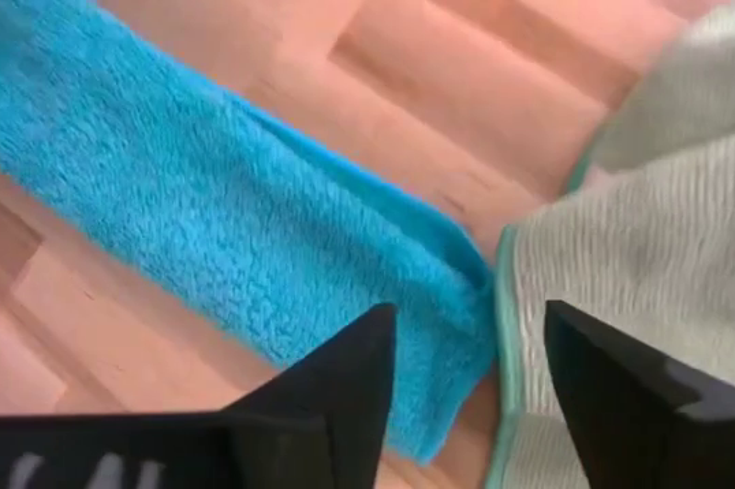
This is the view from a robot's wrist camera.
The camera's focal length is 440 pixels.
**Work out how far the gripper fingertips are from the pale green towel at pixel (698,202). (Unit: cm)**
~6.7 centimetres

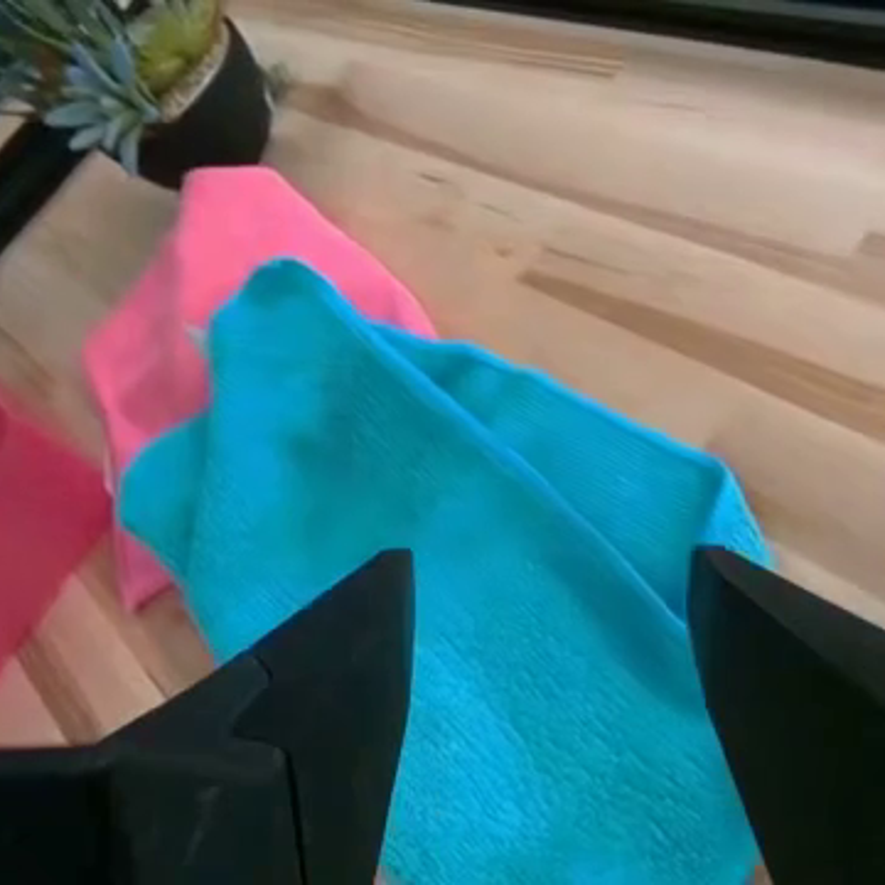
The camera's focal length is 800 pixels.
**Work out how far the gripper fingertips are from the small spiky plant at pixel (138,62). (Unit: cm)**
~41.8 centimetres

